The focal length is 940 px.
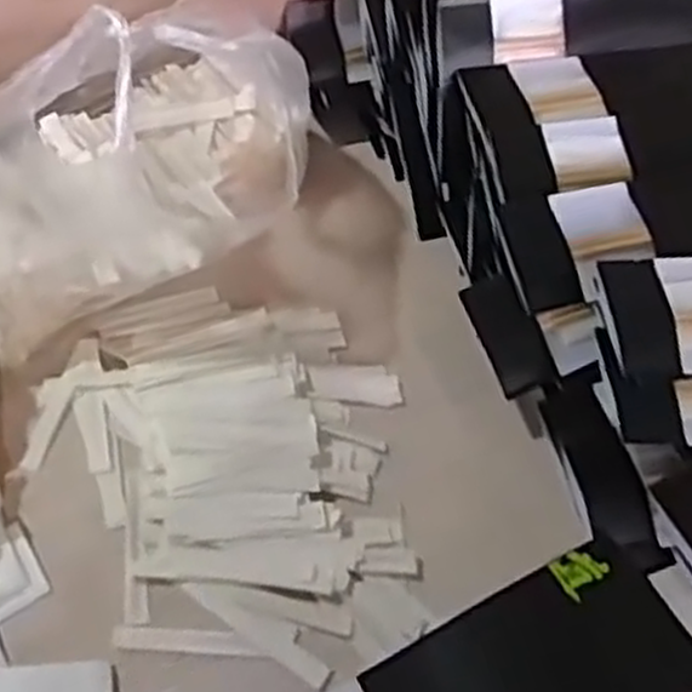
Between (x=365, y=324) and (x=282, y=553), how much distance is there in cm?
17.6

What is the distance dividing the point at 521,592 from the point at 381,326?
0.200 metres

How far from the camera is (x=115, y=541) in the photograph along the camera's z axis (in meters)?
0.561

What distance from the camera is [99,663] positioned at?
525mm

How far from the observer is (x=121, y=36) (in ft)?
1.446

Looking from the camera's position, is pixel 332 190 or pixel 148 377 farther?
pixel 332 190

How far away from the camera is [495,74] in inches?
26.28

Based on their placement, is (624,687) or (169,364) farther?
(169,364)

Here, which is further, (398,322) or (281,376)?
(398,322)

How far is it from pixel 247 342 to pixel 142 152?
0.148 meters

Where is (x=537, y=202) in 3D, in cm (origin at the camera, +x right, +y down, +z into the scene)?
(12.5, -9.6, 62.6)

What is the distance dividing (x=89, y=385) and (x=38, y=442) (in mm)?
47

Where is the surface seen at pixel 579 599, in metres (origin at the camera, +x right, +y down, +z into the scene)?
(0.125, 0.135, 0.555)

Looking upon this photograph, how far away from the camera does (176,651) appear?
0.537 meters

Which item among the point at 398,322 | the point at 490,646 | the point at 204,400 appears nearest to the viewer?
the point at 490,646

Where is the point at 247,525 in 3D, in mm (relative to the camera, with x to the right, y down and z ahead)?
(-60, 104, 571)

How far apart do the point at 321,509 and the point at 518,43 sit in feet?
1.208

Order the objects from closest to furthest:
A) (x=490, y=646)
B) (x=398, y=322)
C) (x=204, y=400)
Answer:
(x=490, y=646) → (x=204, y=400) → (x=398, y=322)

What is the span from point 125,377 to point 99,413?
0.028 meters

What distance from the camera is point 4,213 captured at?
0.562 meters

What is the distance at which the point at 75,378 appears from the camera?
0.604 meters

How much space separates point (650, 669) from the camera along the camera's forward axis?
0.547 m

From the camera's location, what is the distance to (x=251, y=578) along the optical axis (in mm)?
561
